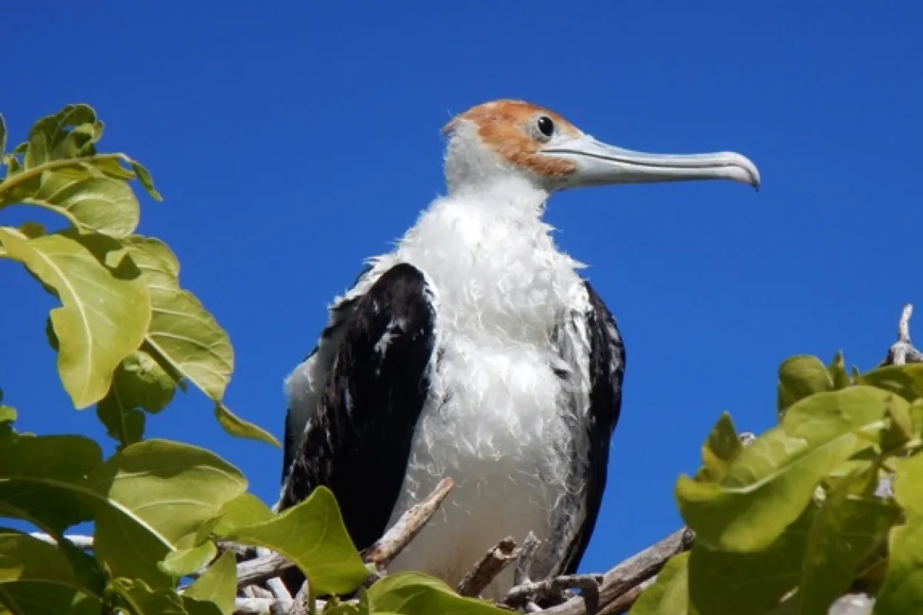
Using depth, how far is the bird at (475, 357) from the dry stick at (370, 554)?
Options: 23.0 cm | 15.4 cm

23.0 cm

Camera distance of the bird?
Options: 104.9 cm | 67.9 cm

104.9 cm

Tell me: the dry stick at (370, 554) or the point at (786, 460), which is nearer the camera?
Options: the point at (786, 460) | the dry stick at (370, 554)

the point at (786, 460)

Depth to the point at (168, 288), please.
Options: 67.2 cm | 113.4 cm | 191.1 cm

67.2 cm

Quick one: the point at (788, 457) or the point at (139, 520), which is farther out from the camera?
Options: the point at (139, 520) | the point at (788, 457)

the point at (139, 520)

